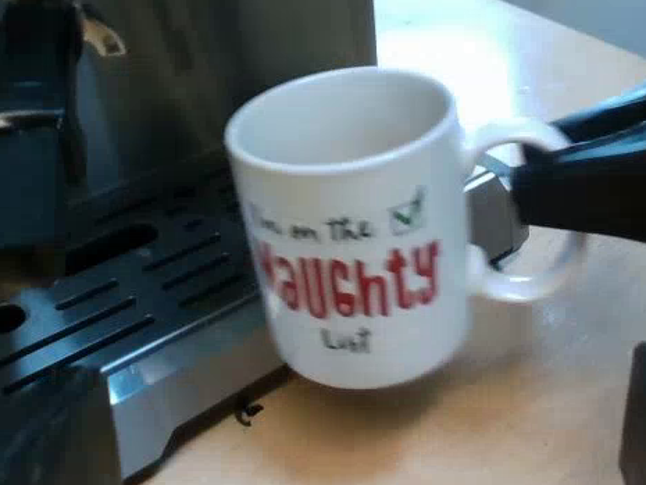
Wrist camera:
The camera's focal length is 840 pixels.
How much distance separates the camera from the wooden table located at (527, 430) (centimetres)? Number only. 38.8
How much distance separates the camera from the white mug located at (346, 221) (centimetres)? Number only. 26.4
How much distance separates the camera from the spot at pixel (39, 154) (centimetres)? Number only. 20.7
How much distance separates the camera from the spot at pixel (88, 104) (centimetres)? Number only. 39.5
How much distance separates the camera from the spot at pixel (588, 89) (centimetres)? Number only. 65.2
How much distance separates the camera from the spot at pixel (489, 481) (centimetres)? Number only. 36.5
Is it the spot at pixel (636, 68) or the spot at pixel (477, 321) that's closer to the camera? spot at pixel (477, 321)
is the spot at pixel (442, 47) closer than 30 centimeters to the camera no
